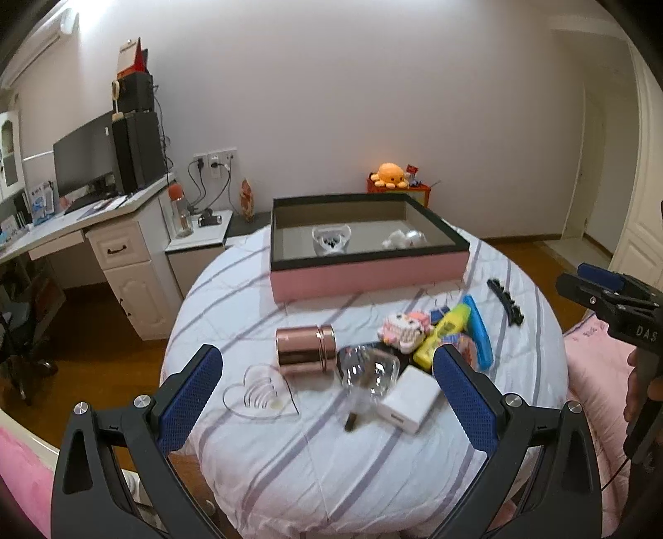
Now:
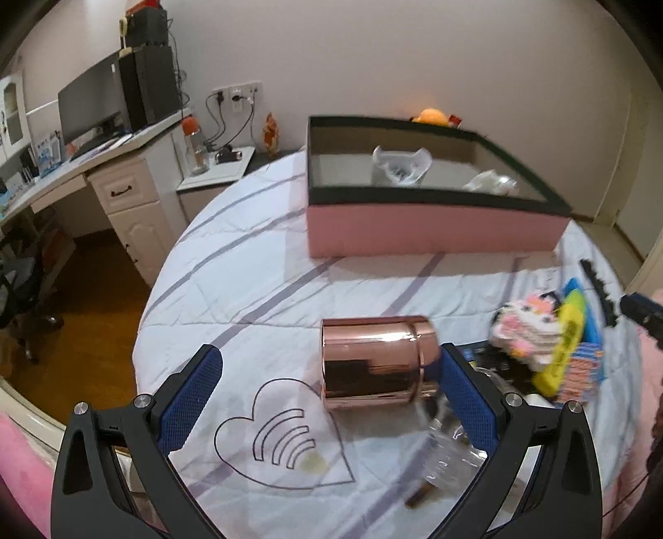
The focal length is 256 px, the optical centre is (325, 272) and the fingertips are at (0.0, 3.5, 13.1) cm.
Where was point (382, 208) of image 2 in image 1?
[318, 269]
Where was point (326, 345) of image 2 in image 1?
[278, 342]
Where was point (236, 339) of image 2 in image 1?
[233, 347]
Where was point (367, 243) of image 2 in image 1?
[309, 291]
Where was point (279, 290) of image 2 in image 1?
[257, 321]
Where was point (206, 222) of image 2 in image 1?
[206, 282]
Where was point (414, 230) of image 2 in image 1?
[338, 280]
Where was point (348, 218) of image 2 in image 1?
[295, 277]
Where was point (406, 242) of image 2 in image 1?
[336, 288]
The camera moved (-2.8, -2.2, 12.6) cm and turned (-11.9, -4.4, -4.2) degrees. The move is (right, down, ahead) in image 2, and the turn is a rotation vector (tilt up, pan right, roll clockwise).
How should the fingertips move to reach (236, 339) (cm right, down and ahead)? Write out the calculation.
In image 1: (233, 347)
Lens distortion: small
Without the rotation = (233, 347) rotated by (11.9, 4.4, 4.2) degrees = (254, 285)
Parallax in y = 285 - 339 = -54 px
Pixels from centre = 285 - 272 = 13 px
Depth = (focal length * move down - pixels from centre * move ahead) / parallax = (256 * (-2.2) - 13 * 12.6) / (-54) = (-563.2 - 163.8) / (-54) = -727 / (-54) = 13.5 cm
Right of the camera: about -5.0 cm
Down from the camera: about 3.7 cm
From the fingertips = (right, down, depth) - fingertips = (-5.0, 3.7, 13.5) - (0.0, 3.5, 13.1) = (-5.0, 0.2, 0.4) cm
Between the fingers? maybe
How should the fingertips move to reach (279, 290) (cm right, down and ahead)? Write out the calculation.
In image 1: (257, 321)
Lens distortion: small
Without the rotation = (257, 321) rotated by (11.9, 4.4, 4.2) degrees = (277, 263)
Parallax in y = 263 - 290 = -27 px
Pixels from centre = 263 - 272 = -9 px
Depth = (focal length * move down - pixels from centre * move ahead) / parallax = (256 * (-2.2) - (-9) * 12.6) / (-27) = (-563.2 - (-113.4)) / (-27) = -449.8 / (-27) = 16.7 cm
Right of the camera = (x - centre x) * depth / focal length = (279 - 325) * 16.7 / 256 = -3.0 cm
Down from the camera = (y - centre y) * depth / focal length = (290 - 272) * 16.7 / 256 = 1.2 cm
From the fingertips = (right, down, depth) - fingertips = (-3.0, 1.2, 16.7) - (0.0, 3.5, 13.1) = (-3.0, -2.3, 3.6) cm
Between the fingers? no
